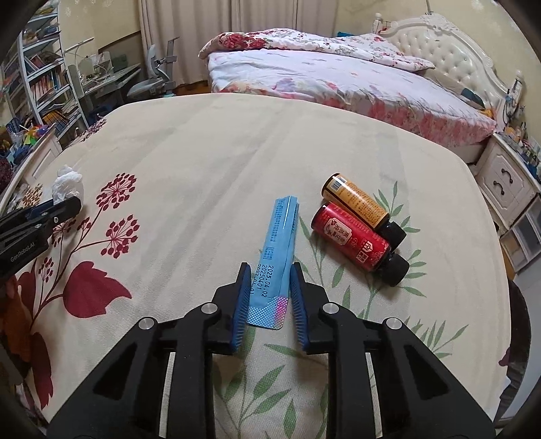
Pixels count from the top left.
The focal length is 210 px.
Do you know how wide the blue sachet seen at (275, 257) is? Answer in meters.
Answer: 0.019 meters.
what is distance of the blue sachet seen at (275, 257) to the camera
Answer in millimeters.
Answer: 124 millimeters.
